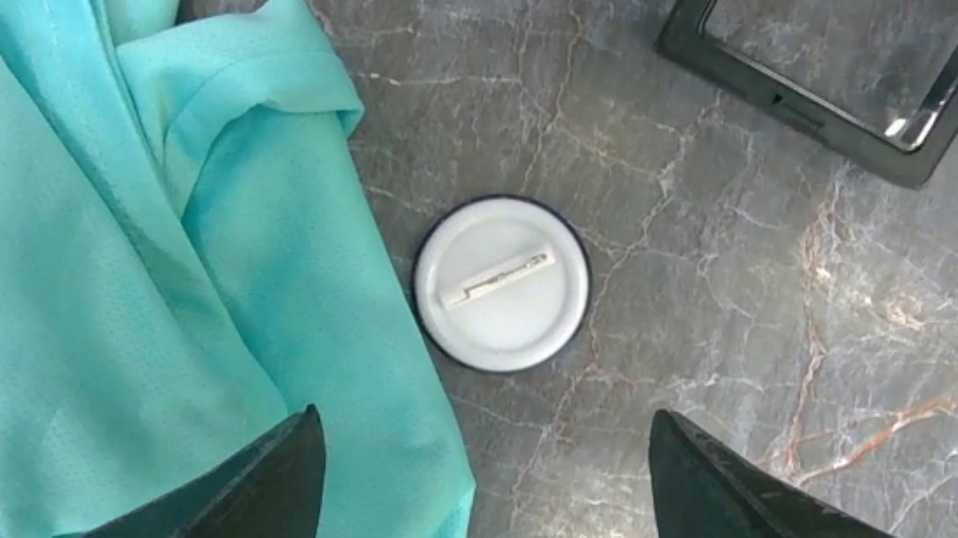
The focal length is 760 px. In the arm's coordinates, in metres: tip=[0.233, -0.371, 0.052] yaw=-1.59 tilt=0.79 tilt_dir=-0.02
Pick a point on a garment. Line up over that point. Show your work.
Garment: pixel (69, 279)
Going straight down, the gripper lands at: (488, 394)
Error right in the picture ≈ -0.080 m
Error up in the picture ≈ 0.030 m
Picture right, in the arm's axes = (cos(yaw), sin(yaw)) = (cos(-1.59), sin(-1.59)) = (-0.019, -1.000)
Picture up, in the arm's axes = (-sin(yaw), cos(yaw)) = (1.000, -0.019)
Move = error right · picture right + error up · picture up = -0.080 · (-0.019, -1.000) + 0.030 · (1.000, -0.019) = (0.032, 0.079) m
Goal = tip + move = (0.233, -0.371) + (0.032, 0.079) = (0.265, -0.292) m
Length of the move = √(0.032² + 0.079²) = 0.085 m
Lined up before the move (within 0.02 m)? 0.085 ≥ 0.02, so no
